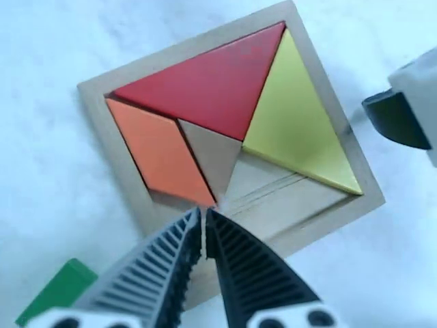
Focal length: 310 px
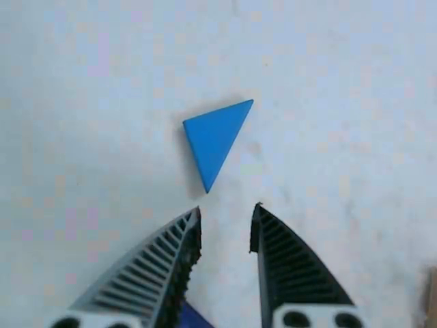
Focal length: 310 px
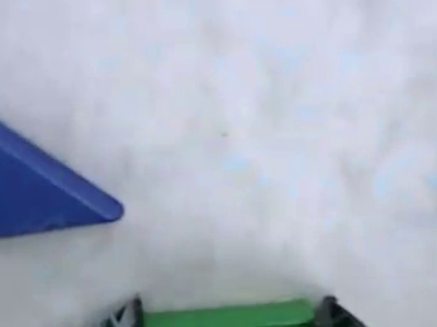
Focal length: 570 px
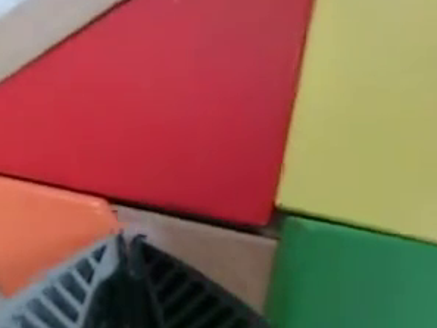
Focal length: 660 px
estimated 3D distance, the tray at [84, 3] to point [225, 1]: 1.0 inches
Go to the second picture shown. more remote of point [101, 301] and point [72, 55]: Point [72, 55]
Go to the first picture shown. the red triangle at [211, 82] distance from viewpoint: 6.2 inches
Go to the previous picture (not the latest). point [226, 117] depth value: 4.2 inches
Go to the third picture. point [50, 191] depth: 3.9 inches
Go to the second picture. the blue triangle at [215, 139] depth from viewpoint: 5.2 inches
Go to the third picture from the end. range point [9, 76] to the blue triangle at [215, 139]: 3.7 inches
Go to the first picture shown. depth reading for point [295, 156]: 6.3 inches
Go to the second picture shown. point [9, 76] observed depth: 5.3 inches
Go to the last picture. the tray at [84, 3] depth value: 4.7 inches
